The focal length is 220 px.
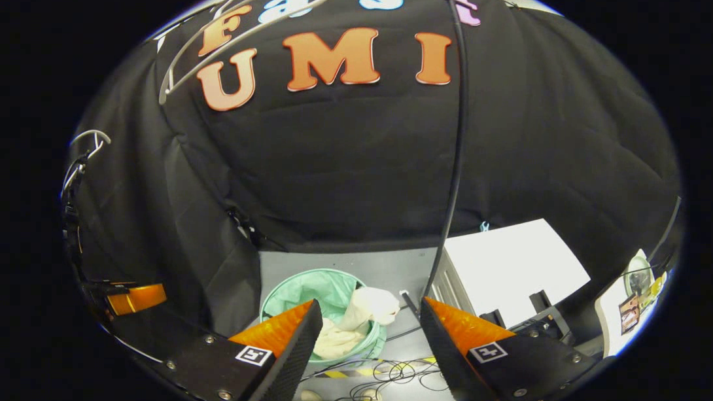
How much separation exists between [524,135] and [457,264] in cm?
98.4

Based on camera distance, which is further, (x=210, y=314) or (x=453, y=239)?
(x=210, y=314)

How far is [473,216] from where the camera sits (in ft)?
4.03

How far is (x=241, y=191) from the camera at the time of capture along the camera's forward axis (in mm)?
1109

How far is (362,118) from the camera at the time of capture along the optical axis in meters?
0.83

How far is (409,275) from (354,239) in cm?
43.8

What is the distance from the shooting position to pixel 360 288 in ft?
2.05

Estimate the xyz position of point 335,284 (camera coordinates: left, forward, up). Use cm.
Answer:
(8.1, 72.5, -35.5)

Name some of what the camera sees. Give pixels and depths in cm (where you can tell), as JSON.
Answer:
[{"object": "black rack pole", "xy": [456, 167], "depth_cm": 41.9}, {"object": "white cabinet", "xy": [509, 272], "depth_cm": 47.5}, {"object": "hanger", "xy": [241, 33]}, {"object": "hamper", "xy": [310, 289], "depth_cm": 72.9}, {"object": "cream clothes", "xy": [356, 320], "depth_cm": 58.1}]

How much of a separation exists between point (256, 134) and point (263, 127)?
0.05m

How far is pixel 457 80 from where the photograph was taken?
2.365 feet

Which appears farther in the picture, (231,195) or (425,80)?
(231,195)

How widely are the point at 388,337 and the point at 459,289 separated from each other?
597 millimetres

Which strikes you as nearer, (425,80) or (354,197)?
(425,80)

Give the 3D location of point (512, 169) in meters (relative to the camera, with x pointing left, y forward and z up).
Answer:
(-0.943, 1.004, 0.234)

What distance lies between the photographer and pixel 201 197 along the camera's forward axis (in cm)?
94.3

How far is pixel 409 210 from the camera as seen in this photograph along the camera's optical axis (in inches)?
46.00

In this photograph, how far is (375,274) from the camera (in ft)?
4.04
